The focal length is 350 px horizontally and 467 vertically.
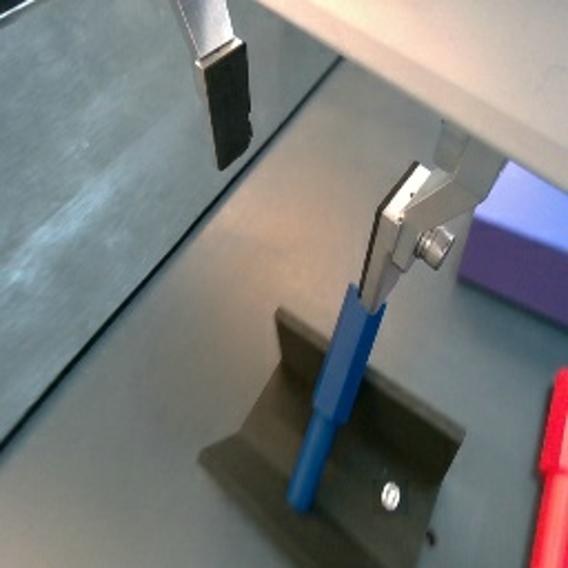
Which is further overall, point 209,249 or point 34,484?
point 209,249

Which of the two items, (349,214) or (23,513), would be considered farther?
(349,214)

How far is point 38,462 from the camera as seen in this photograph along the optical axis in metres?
0.250

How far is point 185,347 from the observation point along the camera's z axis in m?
0.285

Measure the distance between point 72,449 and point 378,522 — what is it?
216mm

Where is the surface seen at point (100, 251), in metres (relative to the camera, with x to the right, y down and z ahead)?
(-0.157, -0.021, 0.305)

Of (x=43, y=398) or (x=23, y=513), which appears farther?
(x=43, y=398)

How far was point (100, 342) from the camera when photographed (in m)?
0.298

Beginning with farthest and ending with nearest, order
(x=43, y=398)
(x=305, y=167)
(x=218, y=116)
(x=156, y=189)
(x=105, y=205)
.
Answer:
(x=305, y=167) → (x=156, y=189) → (x=105, y=205) → (x=43, y=398) → (x=218, y=116)

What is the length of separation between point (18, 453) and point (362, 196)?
0.335 metres

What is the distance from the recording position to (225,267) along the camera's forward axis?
32.4 centimetres

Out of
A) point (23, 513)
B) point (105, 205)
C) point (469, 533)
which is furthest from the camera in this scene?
point (105, 205)

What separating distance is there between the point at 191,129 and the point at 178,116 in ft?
0.054

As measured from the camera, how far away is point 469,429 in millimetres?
224

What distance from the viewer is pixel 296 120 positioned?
0.433 m

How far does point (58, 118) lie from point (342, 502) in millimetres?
329

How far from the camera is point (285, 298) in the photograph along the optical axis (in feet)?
0.974

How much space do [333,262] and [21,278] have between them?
25.8 centimetres

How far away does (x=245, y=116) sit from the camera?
0.166 meters

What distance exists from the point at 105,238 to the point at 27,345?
0.288 ft

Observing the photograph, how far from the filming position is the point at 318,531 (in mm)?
188

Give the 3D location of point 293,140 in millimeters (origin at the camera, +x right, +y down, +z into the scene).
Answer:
(19, -127, 411)

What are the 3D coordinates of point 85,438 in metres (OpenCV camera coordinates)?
(-0.143, 0.086, 0.255)
